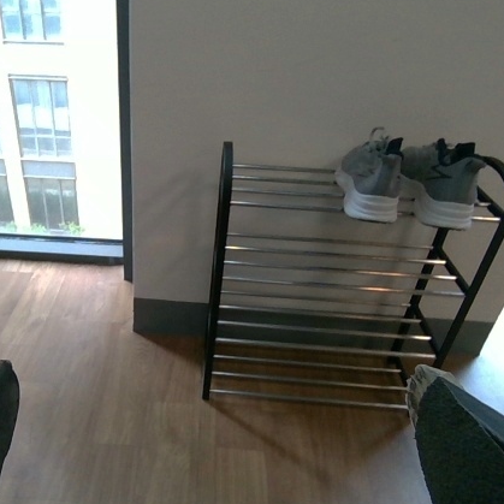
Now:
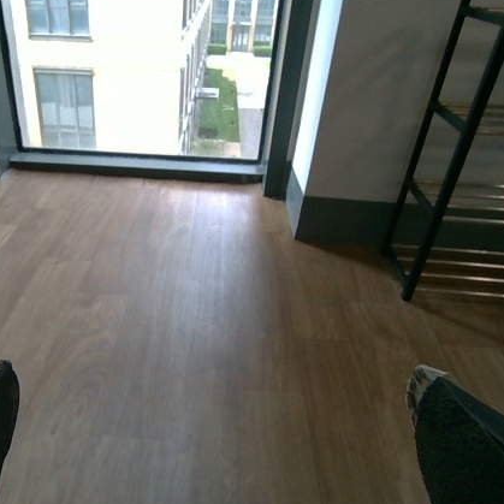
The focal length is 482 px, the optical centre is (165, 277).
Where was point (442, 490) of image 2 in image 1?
on the gripper
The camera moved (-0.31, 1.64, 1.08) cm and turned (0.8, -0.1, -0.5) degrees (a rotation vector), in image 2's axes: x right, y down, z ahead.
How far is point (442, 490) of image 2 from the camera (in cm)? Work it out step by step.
Same point in image 1: it moves with the camera, so can't triangulate
Depth ~ 8.7 cm
